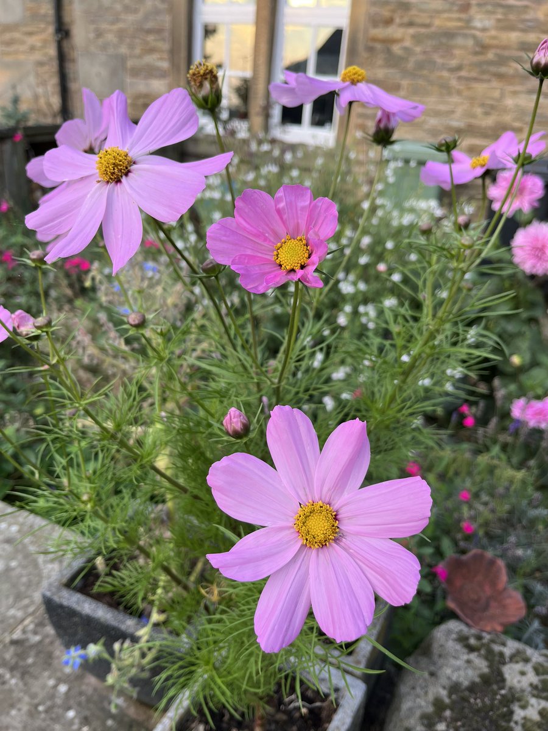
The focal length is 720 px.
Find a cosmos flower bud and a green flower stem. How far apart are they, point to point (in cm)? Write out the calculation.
Cosmos flower bud: pixel (204, 85), depth ≈ 30.3 cm
Green flower stem: pixel (289, 336), depth ≈ 29.1 cm
Offset across the image ≈ 11.2 cm
Depth offset = 30.3 − 29.1 = 1.2 cm
Total distance = √(offset across the image² + depth offset²) = √(11.2² + 1.2²) = 11.3 cm
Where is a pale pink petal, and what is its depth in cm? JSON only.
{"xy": [284, 603], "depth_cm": 24.8}
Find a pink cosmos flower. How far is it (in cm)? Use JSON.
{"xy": [317, 530], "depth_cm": 25.3}
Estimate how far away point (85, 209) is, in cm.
28.0
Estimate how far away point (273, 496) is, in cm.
26.4
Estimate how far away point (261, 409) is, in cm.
36.7
